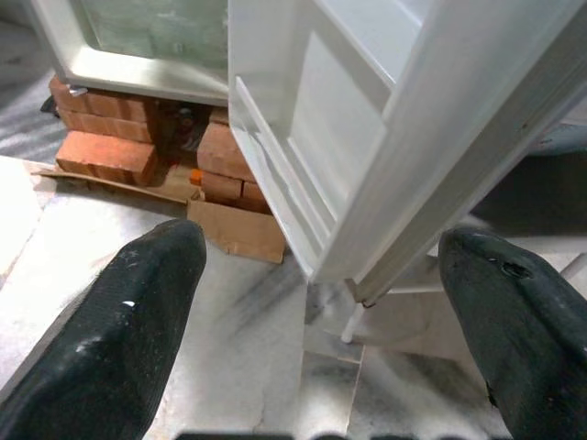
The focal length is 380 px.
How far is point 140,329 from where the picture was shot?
2.48 inches

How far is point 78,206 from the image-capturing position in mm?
866

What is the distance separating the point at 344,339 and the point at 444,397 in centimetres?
23.8

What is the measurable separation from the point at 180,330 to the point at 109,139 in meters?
0.938

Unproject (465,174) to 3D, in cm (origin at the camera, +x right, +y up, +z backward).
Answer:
(14.6, 4.0, -31.5)

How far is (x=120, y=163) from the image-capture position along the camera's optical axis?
86.6 centimetres

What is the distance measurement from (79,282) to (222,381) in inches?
14.54

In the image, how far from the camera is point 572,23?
0.201 meters

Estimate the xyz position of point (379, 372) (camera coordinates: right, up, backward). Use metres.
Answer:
(0.177, -0.318, -0.773)

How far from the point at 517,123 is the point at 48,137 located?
1.069 m

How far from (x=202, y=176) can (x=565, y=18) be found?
0.713 metres

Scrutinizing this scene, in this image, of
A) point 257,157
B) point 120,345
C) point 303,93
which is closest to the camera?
point 120,345

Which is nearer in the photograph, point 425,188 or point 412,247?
point 425,188

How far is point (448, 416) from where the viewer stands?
2.452 ft

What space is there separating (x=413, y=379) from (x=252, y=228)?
0.474 meters

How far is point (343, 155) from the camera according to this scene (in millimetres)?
501

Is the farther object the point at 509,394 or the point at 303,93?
the point at 303,93

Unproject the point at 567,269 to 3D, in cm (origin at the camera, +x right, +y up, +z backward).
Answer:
(54.5, -9.5, -73.1)

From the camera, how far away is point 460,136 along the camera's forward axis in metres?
0.280

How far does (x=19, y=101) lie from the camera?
1.002 meters

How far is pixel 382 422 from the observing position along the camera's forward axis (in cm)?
72.5

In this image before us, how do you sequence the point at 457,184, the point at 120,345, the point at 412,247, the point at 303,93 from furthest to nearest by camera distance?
the point at 303,93
the point at 412,247
the point at 457,184
the point at 120,345

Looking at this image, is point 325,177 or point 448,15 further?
point 325,177
